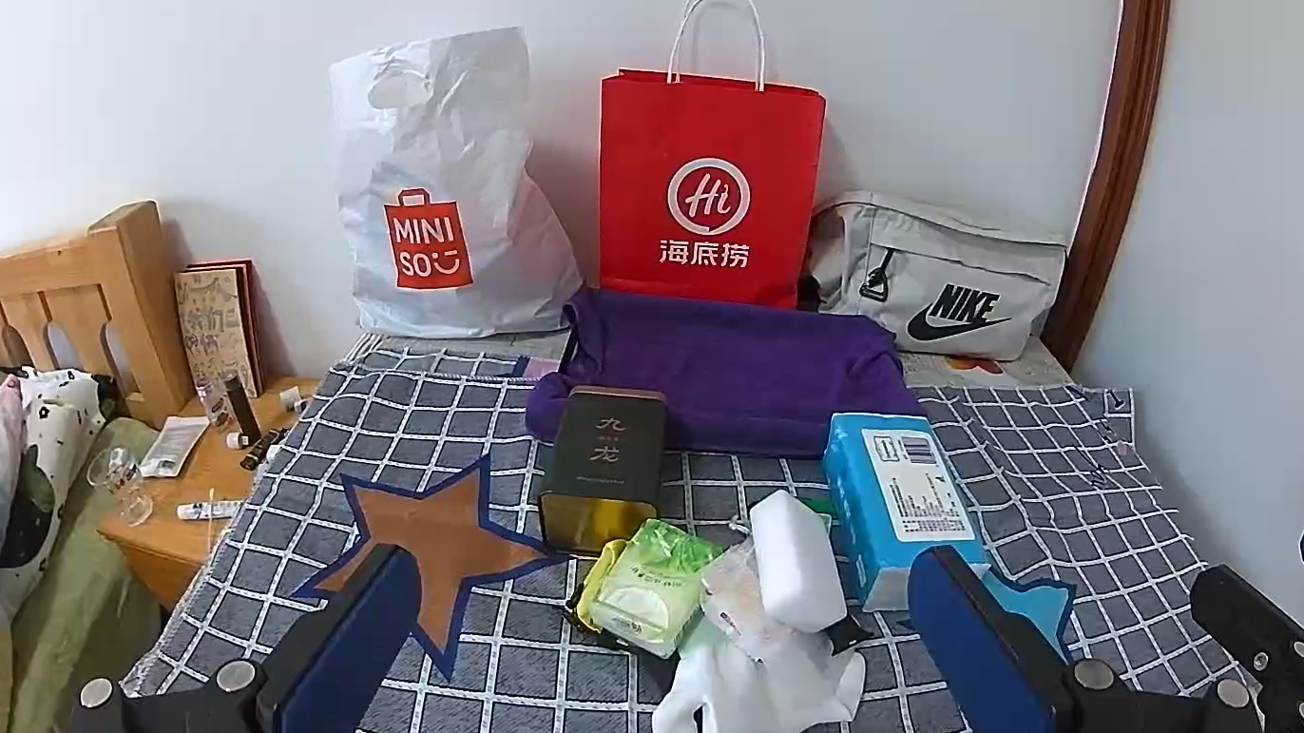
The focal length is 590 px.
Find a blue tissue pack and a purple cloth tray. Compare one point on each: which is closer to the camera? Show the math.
Blue tissue pack: at (900, 503), depth ≈ 38.5 cm
Purple cloth tray: at (734, 370), depth ≈ 60.1 cm
Depths: 38.5 < 60.1
Answer: blue tissue pack
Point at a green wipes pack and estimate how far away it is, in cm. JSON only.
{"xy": [653, 584], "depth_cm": 33.0}
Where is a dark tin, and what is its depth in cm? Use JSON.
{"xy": [605, 470], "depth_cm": 38.6}
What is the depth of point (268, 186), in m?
0.659
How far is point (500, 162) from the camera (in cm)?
49.0
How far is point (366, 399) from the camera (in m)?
0.507
